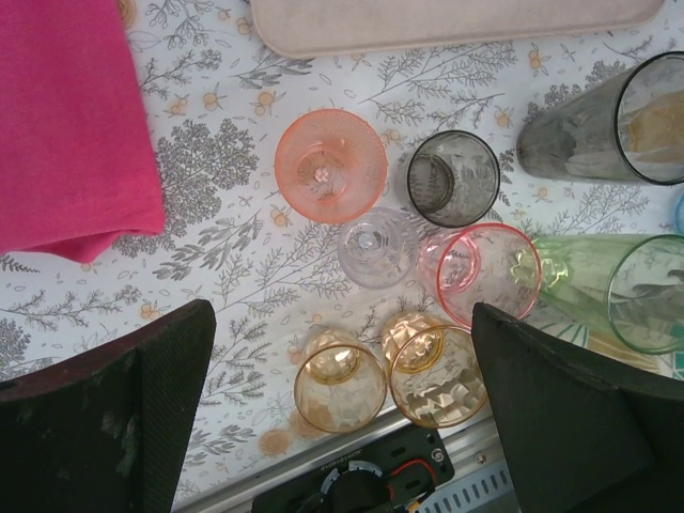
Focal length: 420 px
> is the claw on the right of the pale beige tray at (297, 27)?
[A] Yes
[B] No
A
> If the robot picked up the pale beige tray at (297, 27), would it need to carry it left or right to reach the magenta cloth at (79, 176)?
[A] right
[B] left
B
> Would moving the gripper ahead by 200 mm carry its fingertips past the pale beige tray at (297, 27)?
[A] No
[B] Yes
A
> Does the gripper undershoot the magenta cloth at (79, 176) with its fingertips when it advances 340 mm in its pointing direction?
[A] Yes
[B] No
B
